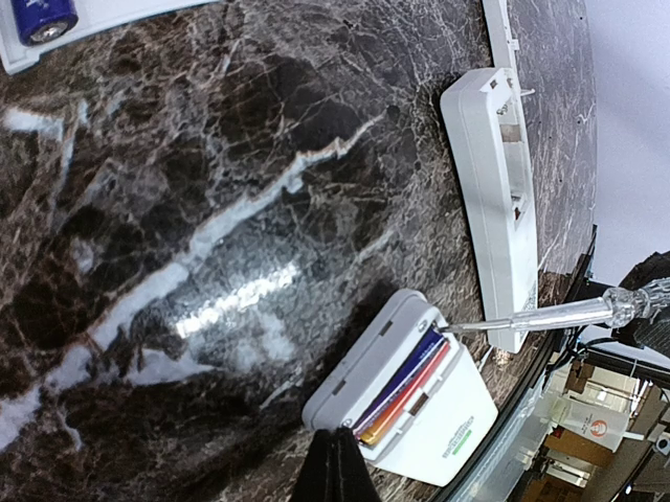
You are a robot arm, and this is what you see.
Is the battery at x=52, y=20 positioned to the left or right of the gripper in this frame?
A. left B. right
A.

